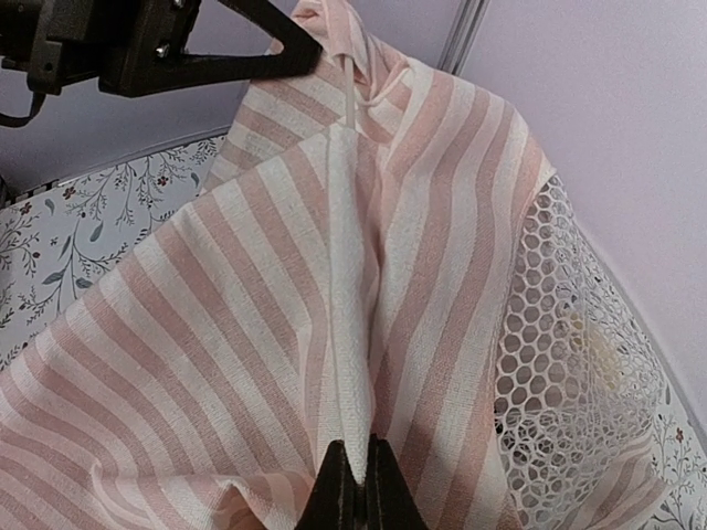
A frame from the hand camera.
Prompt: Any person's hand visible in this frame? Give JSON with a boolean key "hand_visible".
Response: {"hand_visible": false}

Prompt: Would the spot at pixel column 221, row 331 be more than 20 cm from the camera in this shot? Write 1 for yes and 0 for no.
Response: 0

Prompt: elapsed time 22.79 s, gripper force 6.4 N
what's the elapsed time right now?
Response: The elapsed time is 22.79 s.

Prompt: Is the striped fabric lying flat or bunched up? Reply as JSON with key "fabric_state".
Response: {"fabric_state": "bunched up"}

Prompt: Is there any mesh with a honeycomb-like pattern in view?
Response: Yes, on the right side.

